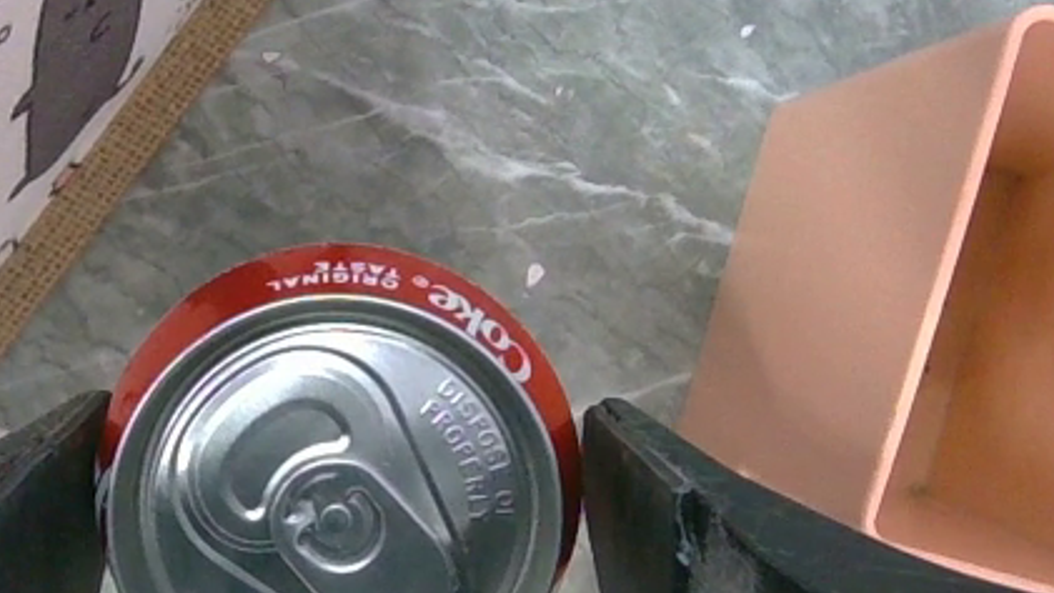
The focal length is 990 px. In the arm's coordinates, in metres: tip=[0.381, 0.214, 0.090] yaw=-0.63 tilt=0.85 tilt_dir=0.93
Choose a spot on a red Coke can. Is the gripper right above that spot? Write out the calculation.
Red Coke can: at (341, 491)
Going straight down, the gripper lands at: (369, 406)
Error right in the image: about -0.004 m
Error up in the image: about -0.005 m
Image right, in the arm's axes = (cos(yaw), sin(yaw)) = (cos(-0.63), sin(-0.63)) = (0.808, -0.589)
Image up, in the arm's axes = (-sin(yaw), cos(yaw)) = (0.589, 0.808)
Move = error right * image right + error up * image up = -0.004 * (0.808, -0.589) + (-0.005) * (0.589, 0.808) = (-0.006, -0.002) m
New position = tip + move = (0.381, 0.214) + (-0.006, -0.002) = (0.375, 0.212) m
Distance to move = sqrt((-0.006)^2 + (-0.002)^2) = 0.006 m
Lined up (within 0.02 m)? 0.006 < 0.02, so yes
